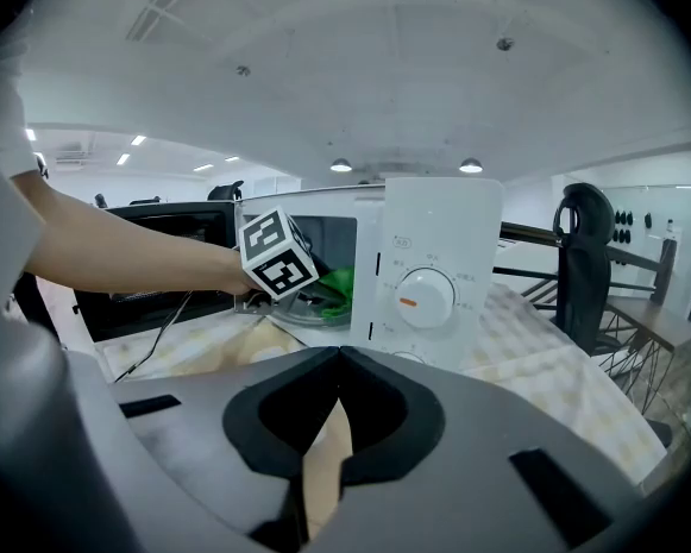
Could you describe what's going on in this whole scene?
A person's arm reaches in from the left toward the open compartment of a white appliance, next to a cube printed with black-and-white marker patterns, and something bright green is visible inside. The appliance sits on a table with a pale patterned covering, and a grey gripper with black fingertips fills the bottom of the view. Behind it is a bright white room with ceiling lights and a black office-style chair on the right.
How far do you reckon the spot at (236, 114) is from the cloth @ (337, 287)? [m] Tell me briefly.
Straight-line distance, the spot at (236, 114) to the cloth @ (337, 287): 3.99 m.
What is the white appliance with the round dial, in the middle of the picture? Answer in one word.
Microwave
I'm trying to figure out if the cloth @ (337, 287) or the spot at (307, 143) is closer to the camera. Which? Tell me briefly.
Depth-wise, of the cloth @ (337, 287) and the spot at (307, 143), the nearer is the cloth @ (337, 287).
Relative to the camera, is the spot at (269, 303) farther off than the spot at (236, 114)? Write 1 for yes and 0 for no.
0
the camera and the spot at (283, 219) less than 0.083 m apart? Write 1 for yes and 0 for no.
0
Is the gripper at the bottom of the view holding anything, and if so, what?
Nothing that can be seen
